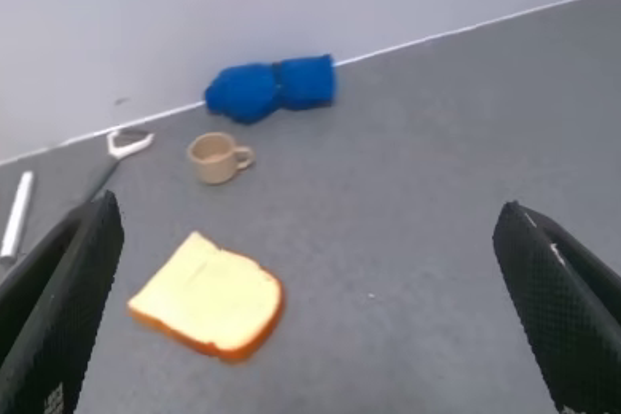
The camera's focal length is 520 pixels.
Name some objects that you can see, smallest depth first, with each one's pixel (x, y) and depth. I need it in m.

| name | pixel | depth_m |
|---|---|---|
| bread slice | [220, 303] | 0.487 |
| white marker | [11, 238] | 0.590 |
| beige cup | [215, 158] | 0.626 |
| blue cloth | [247, 93] | 0.664 |

